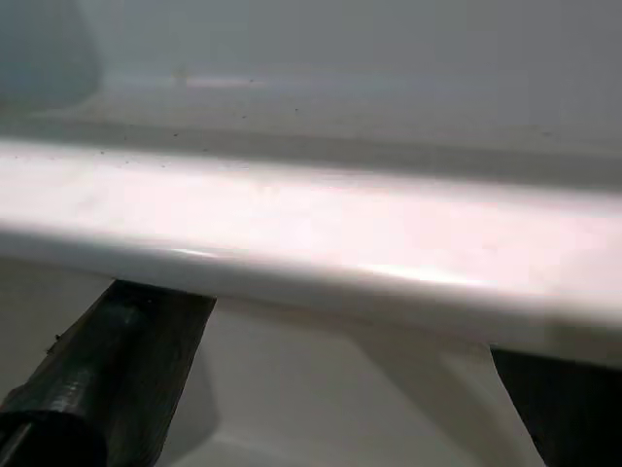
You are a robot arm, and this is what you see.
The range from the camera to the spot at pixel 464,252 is 6.2 centimetres.
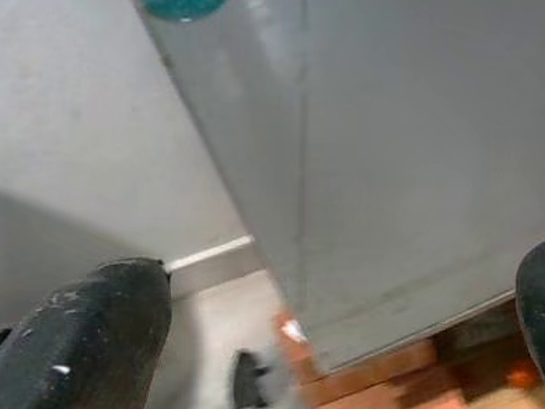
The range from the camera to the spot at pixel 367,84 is 49.1 centimetres.
